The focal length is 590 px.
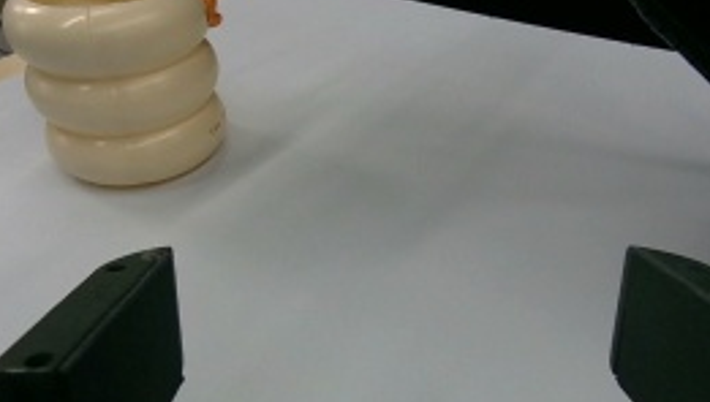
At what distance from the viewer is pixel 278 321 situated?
0.833 feet

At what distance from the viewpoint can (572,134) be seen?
0.386m

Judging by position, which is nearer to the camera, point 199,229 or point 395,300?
point 395,300

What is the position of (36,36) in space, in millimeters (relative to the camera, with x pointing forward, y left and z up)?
(283, 151, 78)

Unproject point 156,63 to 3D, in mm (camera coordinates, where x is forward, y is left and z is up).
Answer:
(299, 99, 68)

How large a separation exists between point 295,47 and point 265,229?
9.61 inches

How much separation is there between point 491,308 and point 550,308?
0.027m

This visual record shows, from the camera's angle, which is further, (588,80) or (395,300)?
(588,80)

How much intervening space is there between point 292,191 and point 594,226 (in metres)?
0.164

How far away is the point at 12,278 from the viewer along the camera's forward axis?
0.904 feet

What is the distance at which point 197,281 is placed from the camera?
0.899 feet

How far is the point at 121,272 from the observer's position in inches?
3.45

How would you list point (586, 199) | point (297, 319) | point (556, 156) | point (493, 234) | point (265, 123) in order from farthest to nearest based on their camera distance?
point (265, 123) → point (556, 156) → point (586, 199) → point (493, 234) → point (297, 319)

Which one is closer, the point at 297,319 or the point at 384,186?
the point at 297,319

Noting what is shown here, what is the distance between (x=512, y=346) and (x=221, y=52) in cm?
35.8

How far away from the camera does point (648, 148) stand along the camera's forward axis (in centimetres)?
37.3

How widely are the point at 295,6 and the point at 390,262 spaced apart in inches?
14.97

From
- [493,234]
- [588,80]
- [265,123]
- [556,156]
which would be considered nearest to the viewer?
[493,234]

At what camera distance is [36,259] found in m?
0.286

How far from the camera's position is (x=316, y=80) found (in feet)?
1.489

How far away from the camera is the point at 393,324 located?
0.252 m

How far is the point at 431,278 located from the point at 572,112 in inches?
7.92

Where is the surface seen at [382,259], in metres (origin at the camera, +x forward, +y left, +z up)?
(0.287, -0.013, -0.029)
